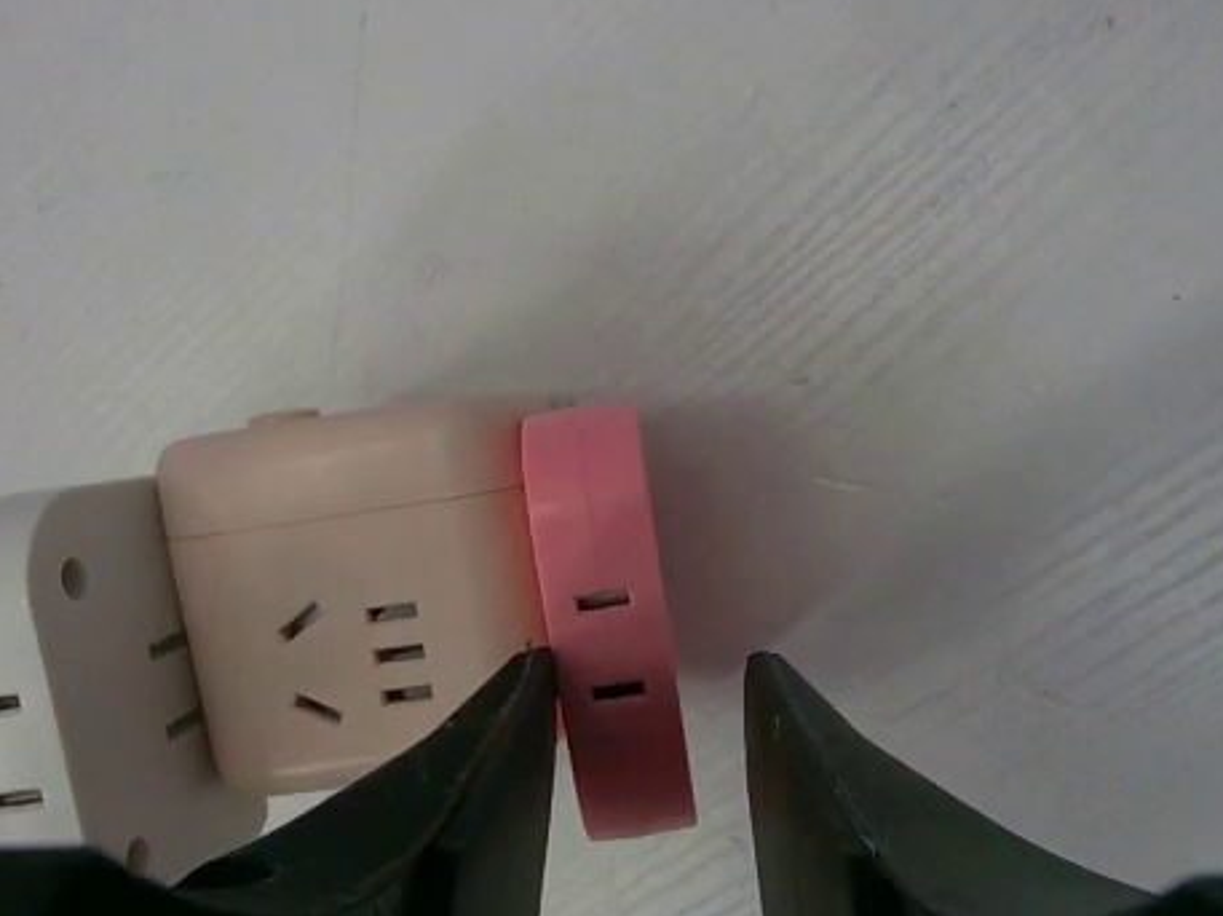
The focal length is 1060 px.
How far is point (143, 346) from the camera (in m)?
0.234
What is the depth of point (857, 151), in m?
0.180
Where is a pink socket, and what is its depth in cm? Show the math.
Position in the image: (587, 480)
Edges: (574, 411), (641, 834)
Apparent size = sqrt((641 - 574)^2 + (834 - 411)^2) = 428 px
Physical size: about 6.2 cm
Depth = focal length * physical size / apparent size = 1060 * 6.2 / 428 = 15.4 cm
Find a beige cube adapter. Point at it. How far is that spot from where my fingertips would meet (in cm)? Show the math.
Where the fingertips would meet: pixel (648, 679), depth: about 14.9 cm
Beige cube adapter: pixel (354, 569), depth: about 15.2 cm
Forward = object depth - fingertip depth = 15.2 - 14.9 = 0.3 cm
Right of the fingertips: about -4.2 cm
Down from the fingertips: about -1.5 cm
Total distance = sqrt(forward^2 + right^2 + down^2) = sqrt(0.3^2 + (-4.2)^2 + (-1.5)^2) = 4.5 cm
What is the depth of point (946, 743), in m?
0.193
